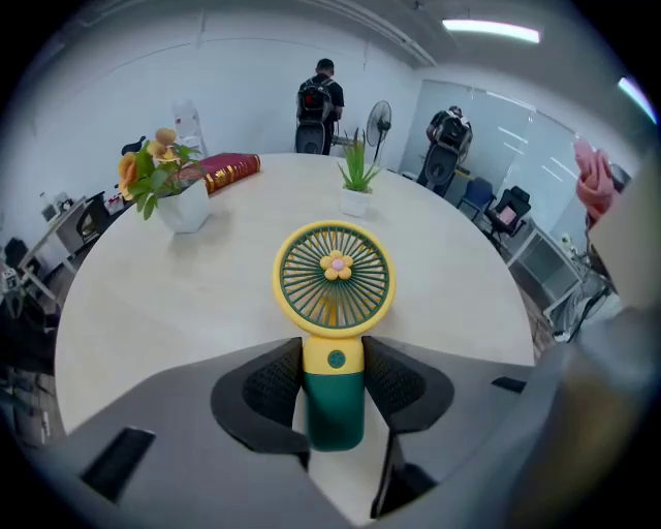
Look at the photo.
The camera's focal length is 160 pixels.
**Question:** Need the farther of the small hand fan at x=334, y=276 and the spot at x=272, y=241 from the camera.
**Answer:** The spot at x=272, y=241

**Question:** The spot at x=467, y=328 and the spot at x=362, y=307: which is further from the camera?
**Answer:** The spot at x=467, y=328

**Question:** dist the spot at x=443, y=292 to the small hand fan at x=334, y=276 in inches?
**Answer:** 6.8 inches

